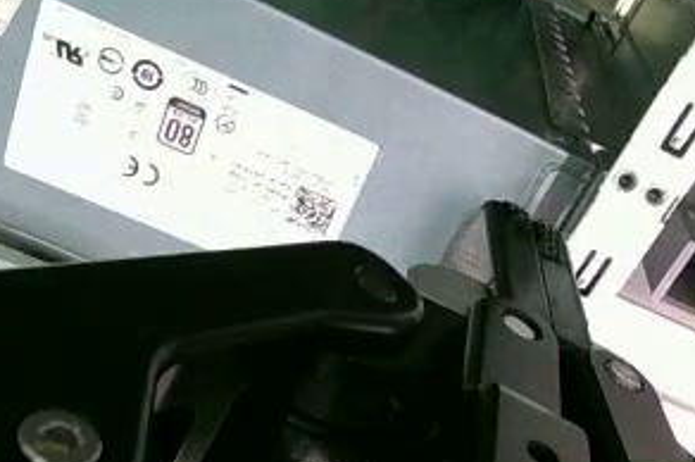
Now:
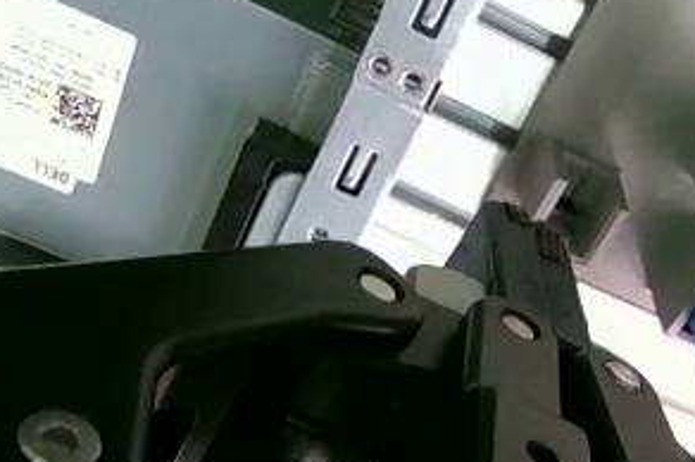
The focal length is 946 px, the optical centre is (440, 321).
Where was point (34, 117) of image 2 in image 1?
[271, 216]
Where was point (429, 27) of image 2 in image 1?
[676, 148]
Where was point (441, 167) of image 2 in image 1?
hidden
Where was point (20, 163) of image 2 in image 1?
hidden
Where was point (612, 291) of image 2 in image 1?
out of view
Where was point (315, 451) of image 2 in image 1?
on the gripper
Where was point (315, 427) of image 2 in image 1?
on the gripper
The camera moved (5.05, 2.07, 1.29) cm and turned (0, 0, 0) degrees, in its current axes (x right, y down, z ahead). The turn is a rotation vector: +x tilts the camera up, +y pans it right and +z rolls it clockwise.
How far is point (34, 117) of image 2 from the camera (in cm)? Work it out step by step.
Match in image 1: (271, 216)
Lens distortion: small
With the camera's turn undone = (271, 216) rotated by (0, 0, 0) degrees = (271, 216)
Parallax in x = 271 - 34 = 237 px
Pixels from centre = 271 - 440 = -169 px
Depth = (focal length · move right - pixels from centre · move ahead) / parallax = (946 · 5.05 - (-169) · 1.29) / 237 = (4777.3 - (-218.01)) / 237 = 4995.31 / 237 = 21.1 cm
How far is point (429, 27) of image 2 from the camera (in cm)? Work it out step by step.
Match in image 1: (676, 148)
Lens distortion: small
With the camera's turn undone = (676, 148) rotated by (0, 0, 0) degrees = (676, 148)
Parallax in x = 676 - 429 = 247 px
Pixels from centre = 676 - 440 = 236 px
Depth = (focal length · move right - pixels from centre · move ahead) / parallax = (946 · 5.05 - 236 · 1.29) / 247 = (4777.3 - 304.44) / 247 = 4472.86 / 247 = 18.1 cm
